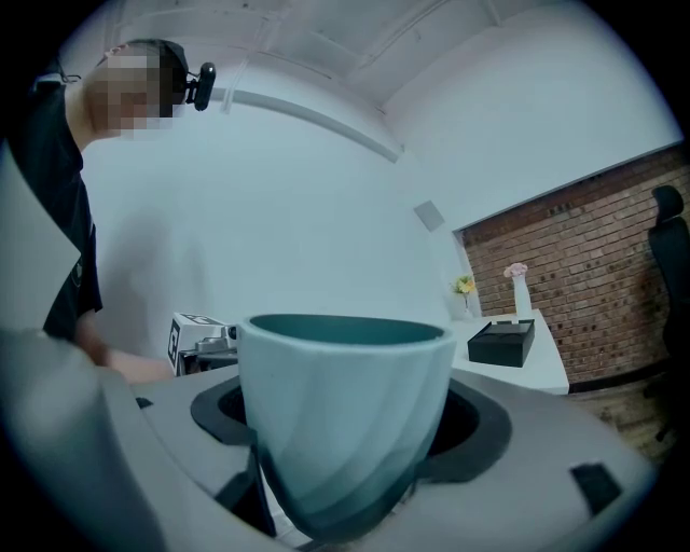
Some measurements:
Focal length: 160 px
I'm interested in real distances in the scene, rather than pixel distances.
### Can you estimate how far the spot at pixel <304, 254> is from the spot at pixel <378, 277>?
Looks like 35.2 centimeters.

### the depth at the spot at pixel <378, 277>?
Depth: 72.6 centimeters.

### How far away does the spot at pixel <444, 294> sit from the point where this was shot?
Around 108.7 centimeters.

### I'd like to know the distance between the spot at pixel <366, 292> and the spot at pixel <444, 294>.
About 77.5 centimeters apart.

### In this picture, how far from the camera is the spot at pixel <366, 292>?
Roughly 66.2 centimeters.

